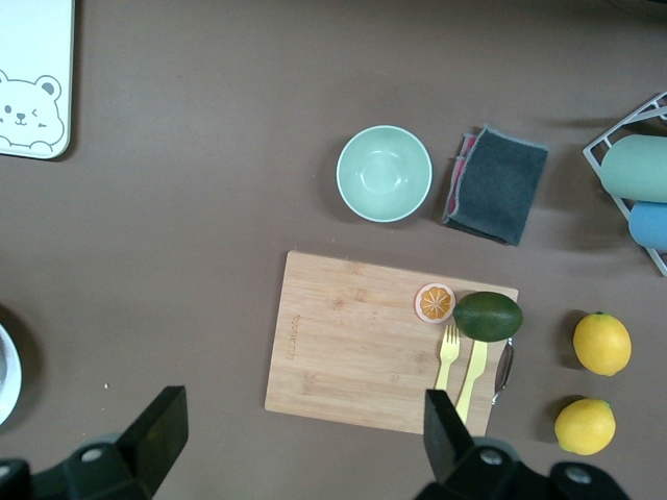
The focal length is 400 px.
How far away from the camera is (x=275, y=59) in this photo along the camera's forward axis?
54.3cm

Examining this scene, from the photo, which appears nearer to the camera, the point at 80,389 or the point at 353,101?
the point at 353,101

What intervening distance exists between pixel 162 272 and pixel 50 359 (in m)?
0.22

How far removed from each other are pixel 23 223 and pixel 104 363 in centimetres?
23.2

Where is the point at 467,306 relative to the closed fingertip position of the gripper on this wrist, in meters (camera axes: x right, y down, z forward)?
(0.183, 0.012, 0.363)

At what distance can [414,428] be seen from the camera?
594mm

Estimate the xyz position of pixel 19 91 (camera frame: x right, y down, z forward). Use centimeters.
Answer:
(-43.1, -21.9, 54.4)

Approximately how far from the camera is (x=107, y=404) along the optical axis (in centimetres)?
60.4

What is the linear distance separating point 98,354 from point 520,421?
0.64m

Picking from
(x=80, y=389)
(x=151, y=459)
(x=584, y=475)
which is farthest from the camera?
(x=80, y=389)

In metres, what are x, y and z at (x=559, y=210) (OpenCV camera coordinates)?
(0.315, -0.058, 0.566)

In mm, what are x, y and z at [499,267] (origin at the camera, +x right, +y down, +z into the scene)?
(234, 22, 576)

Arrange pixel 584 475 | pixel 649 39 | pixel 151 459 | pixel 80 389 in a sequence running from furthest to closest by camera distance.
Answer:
pixel 80 389, pixel 649 39, pixel 151 459, pixel 584 475

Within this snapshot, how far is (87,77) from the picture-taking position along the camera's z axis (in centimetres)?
54.6

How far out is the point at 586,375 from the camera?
23.45 inches

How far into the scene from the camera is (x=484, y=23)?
53.6 centimetres

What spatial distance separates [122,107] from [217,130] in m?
0.13

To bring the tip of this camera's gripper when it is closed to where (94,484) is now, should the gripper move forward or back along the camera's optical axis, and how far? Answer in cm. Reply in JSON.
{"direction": "back", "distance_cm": 7.0}

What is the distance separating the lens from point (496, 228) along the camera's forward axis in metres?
0.54

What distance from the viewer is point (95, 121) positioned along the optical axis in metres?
0.55

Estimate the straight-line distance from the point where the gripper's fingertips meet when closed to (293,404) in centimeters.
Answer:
45.8

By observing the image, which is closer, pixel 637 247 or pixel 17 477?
pixel 17 477

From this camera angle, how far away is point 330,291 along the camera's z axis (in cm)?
56.7

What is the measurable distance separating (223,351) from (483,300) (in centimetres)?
37.3

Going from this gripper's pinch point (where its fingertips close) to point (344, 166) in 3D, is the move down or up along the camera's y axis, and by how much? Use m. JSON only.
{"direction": "up", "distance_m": 0.171}

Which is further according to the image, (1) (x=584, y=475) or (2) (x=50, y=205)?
(2) (x=50, y=205)

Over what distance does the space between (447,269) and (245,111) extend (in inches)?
14.09
